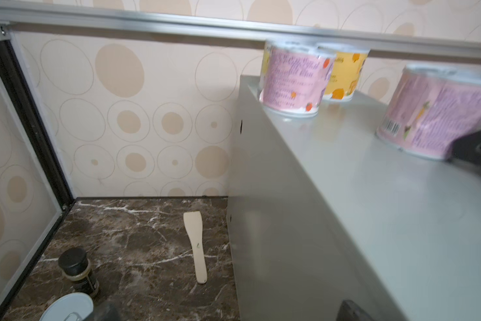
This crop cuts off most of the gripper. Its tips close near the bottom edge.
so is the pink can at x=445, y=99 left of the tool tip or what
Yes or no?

No

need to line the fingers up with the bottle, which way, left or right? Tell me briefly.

left

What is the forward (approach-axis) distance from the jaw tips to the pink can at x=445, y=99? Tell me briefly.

Around 12.0 centimetres to go.

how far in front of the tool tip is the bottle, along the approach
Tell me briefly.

The bottle is 21.7 centimetres ahead.

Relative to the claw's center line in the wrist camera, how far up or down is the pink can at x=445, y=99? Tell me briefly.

Target offset 7.0 centimetres up.

